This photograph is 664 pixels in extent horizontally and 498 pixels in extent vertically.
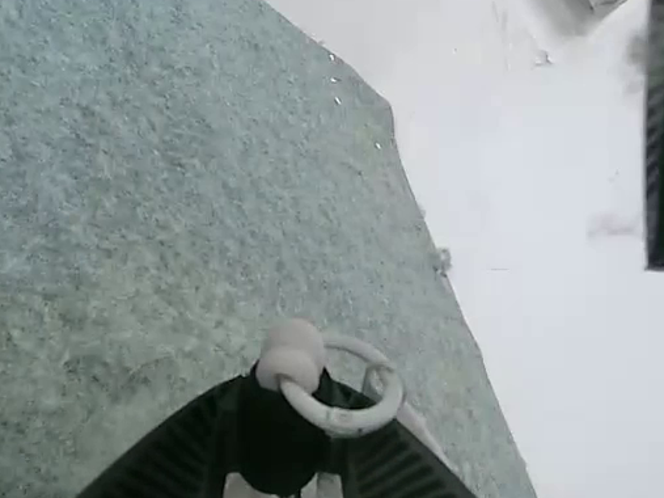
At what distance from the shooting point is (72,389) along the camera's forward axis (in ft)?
0.698

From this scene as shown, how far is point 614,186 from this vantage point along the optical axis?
491mm

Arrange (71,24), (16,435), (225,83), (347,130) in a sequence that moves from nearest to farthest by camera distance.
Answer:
(16,435), (71,24), (225,83), (347,130)

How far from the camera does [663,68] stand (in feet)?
0.339

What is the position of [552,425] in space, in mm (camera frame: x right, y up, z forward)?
(172, -138, 460)

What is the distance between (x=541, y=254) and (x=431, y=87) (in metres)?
0.232

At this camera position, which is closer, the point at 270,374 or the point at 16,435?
the point at 270,374

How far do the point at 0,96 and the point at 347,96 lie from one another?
34.5 cm

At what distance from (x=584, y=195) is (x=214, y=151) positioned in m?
0.322

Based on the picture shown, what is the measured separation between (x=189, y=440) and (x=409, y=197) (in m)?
0.467

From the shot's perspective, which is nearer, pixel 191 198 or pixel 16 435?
pixel 16 435

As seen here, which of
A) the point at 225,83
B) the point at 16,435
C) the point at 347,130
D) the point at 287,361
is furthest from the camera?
the point at 347,130

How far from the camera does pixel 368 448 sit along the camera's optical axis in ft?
0.342

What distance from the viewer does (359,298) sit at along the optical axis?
392mm

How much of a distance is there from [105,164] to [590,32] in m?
0.462

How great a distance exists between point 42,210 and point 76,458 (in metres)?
0.101

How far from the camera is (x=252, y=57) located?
0.442 m

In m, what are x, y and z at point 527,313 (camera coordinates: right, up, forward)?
(0.165, -0.055, 0.500)

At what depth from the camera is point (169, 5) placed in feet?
1.280

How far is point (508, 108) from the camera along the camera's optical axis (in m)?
0.574

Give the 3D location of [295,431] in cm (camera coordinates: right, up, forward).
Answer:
(-0.7, -3.6, 11.3)

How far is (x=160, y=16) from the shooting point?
0.376 meters

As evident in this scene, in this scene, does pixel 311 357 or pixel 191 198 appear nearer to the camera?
pixel 311 357
